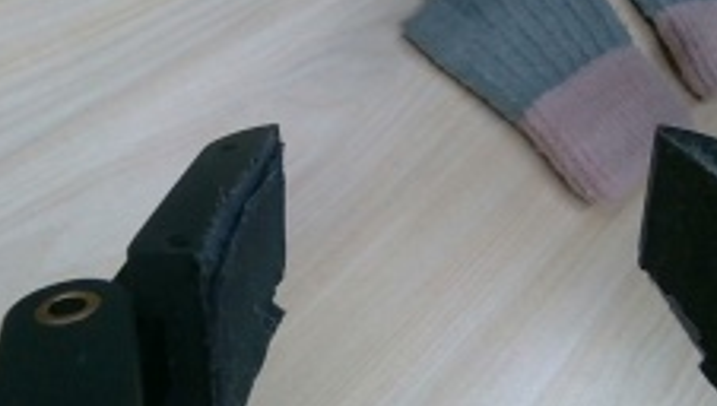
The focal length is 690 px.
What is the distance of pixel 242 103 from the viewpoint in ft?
0.863

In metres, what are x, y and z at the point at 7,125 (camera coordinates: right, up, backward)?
(-0.117, 0.027, -0.237)

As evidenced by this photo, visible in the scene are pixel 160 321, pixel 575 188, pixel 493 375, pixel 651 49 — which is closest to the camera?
pixel 160 321

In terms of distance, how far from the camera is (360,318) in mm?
245

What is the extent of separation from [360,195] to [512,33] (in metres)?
0.105

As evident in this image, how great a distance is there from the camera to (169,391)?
7.3 cm

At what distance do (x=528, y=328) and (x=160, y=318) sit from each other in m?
0.211

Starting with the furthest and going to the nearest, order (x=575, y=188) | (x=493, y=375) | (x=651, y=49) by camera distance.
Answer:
(x=651, y=49) → (x=575, y=188) → (x=493, y=375)

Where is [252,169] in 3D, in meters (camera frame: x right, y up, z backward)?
(-0.012, 0.004, -0.082)

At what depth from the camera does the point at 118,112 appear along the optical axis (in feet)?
0.816

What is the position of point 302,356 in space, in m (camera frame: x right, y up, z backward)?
(-0.018, -0.050, -0.235)

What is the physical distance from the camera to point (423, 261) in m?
0.259

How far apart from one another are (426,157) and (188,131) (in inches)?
3.63

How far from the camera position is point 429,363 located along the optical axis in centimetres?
24.6

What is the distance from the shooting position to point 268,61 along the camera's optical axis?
0.272 metres

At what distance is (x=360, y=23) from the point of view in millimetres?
292

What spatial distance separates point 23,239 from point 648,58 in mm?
286

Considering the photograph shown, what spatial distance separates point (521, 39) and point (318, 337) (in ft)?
0.513

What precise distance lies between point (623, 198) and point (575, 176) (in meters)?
0.035

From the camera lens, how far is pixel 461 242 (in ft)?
0.873

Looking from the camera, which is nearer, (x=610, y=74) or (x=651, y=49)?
(x=610, y=74)

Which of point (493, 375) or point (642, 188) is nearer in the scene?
point (493, 375)

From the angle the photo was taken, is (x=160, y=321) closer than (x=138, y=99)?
Yes
